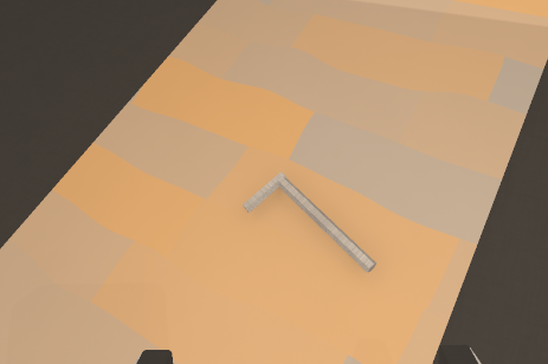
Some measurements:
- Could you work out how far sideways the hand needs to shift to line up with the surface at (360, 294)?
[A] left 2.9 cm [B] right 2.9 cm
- B
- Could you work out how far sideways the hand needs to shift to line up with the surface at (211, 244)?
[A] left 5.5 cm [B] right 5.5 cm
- A
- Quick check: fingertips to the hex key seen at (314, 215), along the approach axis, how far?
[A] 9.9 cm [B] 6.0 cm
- A
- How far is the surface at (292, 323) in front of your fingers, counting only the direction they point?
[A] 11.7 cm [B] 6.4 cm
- B
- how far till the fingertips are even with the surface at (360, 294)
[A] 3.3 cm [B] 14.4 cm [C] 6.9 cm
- C
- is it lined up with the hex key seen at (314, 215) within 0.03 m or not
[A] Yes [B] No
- A
